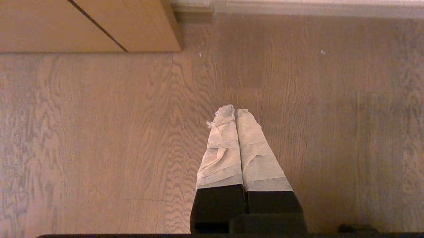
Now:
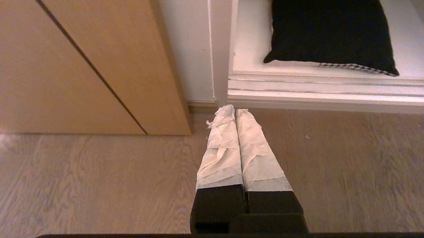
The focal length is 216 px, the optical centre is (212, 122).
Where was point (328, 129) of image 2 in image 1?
[349, 41]
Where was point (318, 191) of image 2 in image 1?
[326, 115]
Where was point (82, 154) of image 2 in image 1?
[53, 77]
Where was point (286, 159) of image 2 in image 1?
[294, 80]
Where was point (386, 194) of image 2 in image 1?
[400, 117]
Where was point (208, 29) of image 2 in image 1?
out of view
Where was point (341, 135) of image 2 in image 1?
[363, 49]
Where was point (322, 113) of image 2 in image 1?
[345, 20]
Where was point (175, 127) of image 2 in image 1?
[160, 41]
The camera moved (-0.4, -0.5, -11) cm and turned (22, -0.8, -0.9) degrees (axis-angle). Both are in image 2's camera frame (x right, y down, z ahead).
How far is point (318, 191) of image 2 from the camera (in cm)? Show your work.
Same point in image 1: (326, 115)
Lens distortion: small
Corrected for the turn = (326, 115) rotated by (-22, 0.8, 0.9) degrees = (337, 204)
Disparity in x = 337 - 318 = 19 px
Pixels from centre = 337 - 212 = 125 px
Depth = (focal length * move right - pixels from centre * move ahead) / disparity = (216 * (-0.4) - 125 * (-11)) / 19 = (-86.4 - (-1375)) / 19 = 1288.6 / 19 = 67.8 cm
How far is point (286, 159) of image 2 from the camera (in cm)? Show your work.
Same point in image 1: (294, 80)
Lens distortion: small
Corrected for the turn = (294, 80) rotated by (-22, 0.8, 0.9) degrees = (298, 165)
Disparity in x = 298 - 286 = 12 px
Pixels from centre = 298 - 212 = 86 px
Depth = (focal length * move right - pixels from centre * move ahead) / disparity = (216 * (-0.4) - 86 * (-11)) / 12 = (-86.4 - (-946)) / 12 = 859.6 / 12 = 71.6 cm
